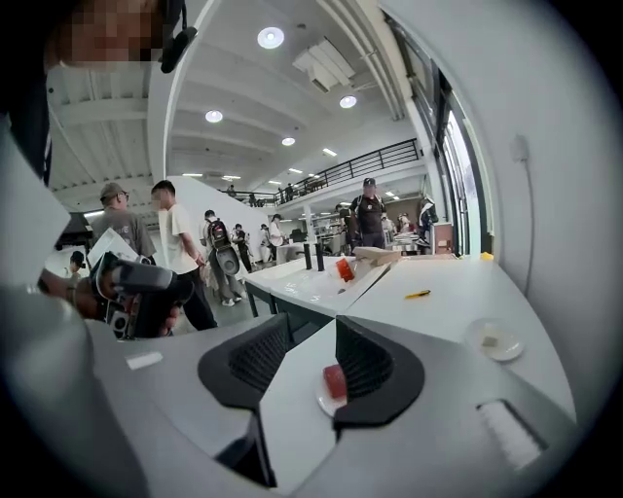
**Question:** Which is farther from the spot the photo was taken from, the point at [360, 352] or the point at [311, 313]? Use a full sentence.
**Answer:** Of the point at [360, 352] and the point at [311, 313], the more remote from the camera is the point at [311, 313].

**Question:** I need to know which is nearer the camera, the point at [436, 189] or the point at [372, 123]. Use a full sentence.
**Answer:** For the point at [436, 189] versus the point at [372, 123], closer to the camera is the point at [436, 189].

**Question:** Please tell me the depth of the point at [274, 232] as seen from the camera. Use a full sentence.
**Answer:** The range from the camera to the point at [274, 232] is 456 cm.

